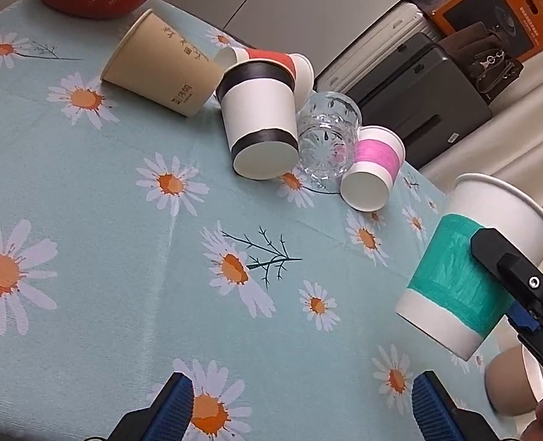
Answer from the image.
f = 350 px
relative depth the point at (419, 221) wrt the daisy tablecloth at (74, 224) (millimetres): 323
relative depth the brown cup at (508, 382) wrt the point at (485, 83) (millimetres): -743
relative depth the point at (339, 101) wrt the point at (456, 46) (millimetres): -708
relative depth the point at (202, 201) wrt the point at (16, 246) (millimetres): 103
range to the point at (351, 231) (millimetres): 362
